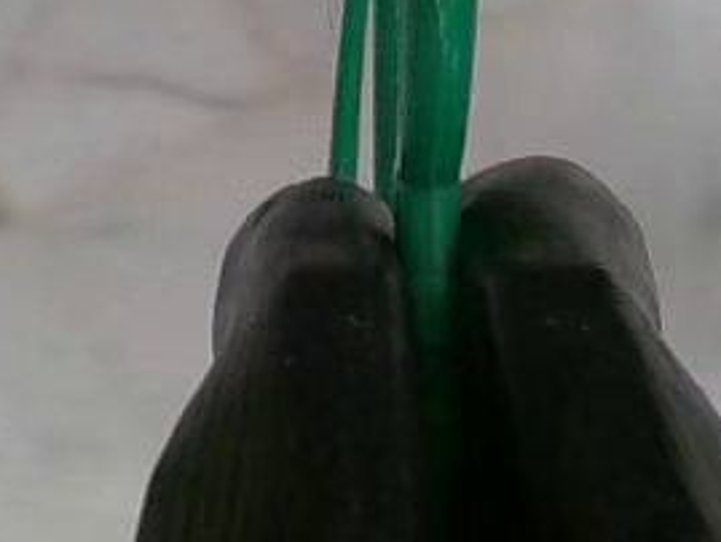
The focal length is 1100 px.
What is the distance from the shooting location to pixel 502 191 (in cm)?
7.9

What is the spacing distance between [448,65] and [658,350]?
0.025 metres

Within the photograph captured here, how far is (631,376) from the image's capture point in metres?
0.066

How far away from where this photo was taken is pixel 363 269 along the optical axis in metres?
0.072

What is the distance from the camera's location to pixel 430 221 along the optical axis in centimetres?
7.7

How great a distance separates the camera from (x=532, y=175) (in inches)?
3.23

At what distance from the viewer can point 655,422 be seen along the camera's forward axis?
64 millimetres

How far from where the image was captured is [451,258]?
76 millimetres

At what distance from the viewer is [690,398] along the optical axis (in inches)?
2.66

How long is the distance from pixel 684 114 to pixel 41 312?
0.407 meters

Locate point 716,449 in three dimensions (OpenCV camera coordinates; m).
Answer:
(0.021, 0.010, 0.066)

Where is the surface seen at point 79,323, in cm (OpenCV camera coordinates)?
(-16.9, 3.1, 65.8)

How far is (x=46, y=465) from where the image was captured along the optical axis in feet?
2.175

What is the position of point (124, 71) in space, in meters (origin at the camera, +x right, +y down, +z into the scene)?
(-0.146, -0.123, 0.662)
